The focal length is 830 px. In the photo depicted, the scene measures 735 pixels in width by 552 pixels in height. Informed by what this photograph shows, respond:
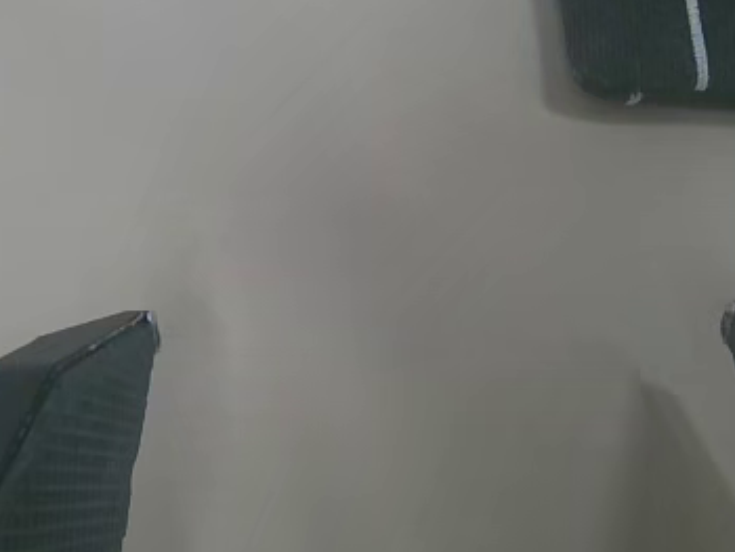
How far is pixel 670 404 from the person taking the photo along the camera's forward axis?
0.11 metres

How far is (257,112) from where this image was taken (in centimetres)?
14.5

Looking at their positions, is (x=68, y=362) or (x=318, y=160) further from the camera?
(x=318, y=160)

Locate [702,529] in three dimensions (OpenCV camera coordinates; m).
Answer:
(0.042, 0.032, 0.102)

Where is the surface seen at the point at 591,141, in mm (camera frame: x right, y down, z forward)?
(37, -23, 138)

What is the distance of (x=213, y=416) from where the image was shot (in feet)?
0.37

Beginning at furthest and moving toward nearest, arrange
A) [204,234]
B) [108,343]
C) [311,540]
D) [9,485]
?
[204,234], [311,540], [108,343], [9,485]

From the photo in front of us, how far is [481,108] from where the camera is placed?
0.14 metres

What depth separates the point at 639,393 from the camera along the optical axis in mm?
112

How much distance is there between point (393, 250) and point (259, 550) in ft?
0.16

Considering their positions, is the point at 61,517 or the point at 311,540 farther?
the point at 311,540

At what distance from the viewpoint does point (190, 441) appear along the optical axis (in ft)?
0.36

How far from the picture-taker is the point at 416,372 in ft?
0.38

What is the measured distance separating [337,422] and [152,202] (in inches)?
1.90

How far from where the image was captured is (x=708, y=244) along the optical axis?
0.410 ft

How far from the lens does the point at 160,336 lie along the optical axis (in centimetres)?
11.6

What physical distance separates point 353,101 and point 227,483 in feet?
0.23

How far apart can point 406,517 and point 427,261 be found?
0.128 ft

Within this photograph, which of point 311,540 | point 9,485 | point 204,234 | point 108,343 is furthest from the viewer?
point 204,234

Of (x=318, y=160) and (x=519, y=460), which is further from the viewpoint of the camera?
(x=318, y=160)

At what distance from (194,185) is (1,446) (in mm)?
77

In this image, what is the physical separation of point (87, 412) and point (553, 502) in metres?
0.06

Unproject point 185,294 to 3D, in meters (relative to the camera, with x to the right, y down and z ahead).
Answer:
(-0.027, 0.003, 0.124)
